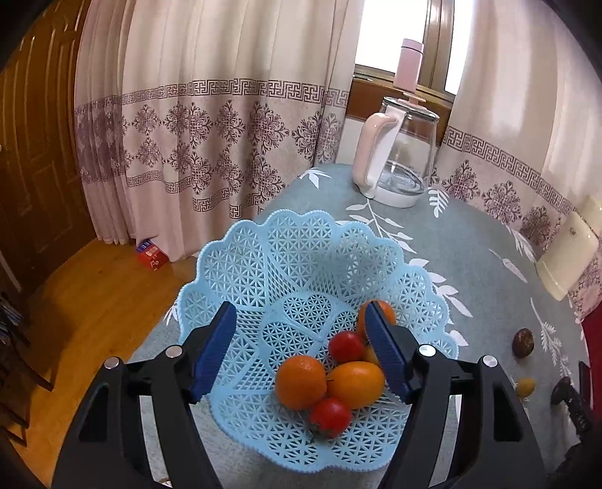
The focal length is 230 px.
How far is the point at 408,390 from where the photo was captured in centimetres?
6.1

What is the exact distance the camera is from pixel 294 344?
0.180 meters

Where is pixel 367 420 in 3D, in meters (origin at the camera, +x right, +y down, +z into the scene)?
(0.050, 0.127, 0.128)

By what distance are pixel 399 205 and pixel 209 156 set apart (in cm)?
58.6

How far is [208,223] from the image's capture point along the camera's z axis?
0.811m

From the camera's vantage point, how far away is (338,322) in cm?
20.6

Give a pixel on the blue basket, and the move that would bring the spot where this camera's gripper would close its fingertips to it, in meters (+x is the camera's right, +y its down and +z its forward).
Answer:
(301, 263), offset (0.003, -0.017, 0.099)

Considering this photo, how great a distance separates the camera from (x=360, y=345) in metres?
0.165

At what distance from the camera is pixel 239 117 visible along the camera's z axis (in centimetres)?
56.4

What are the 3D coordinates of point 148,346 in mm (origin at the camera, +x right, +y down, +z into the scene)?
(-132, 88, 158)

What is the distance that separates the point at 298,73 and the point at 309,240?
0.491 meters

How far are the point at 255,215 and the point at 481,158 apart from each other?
2.412ft

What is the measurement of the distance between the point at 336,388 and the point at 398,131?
1.197 feet

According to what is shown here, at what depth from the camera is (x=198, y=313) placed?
14.1cm

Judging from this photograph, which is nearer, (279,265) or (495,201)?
(279,265)

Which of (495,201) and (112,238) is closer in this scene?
(495,201)

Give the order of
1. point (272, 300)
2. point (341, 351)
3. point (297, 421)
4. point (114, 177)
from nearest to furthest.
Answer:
point (297, 421) → point (341, 351) → point (272, 300) → point (114, 177)

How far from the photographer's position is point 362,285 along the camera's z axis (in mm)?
232
